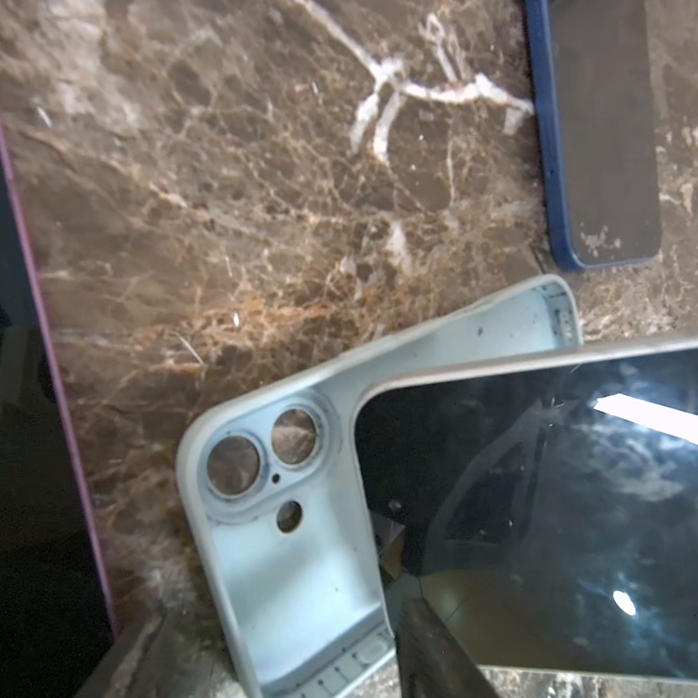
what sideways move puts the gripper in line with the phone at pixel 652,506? 0.071 meters to the right
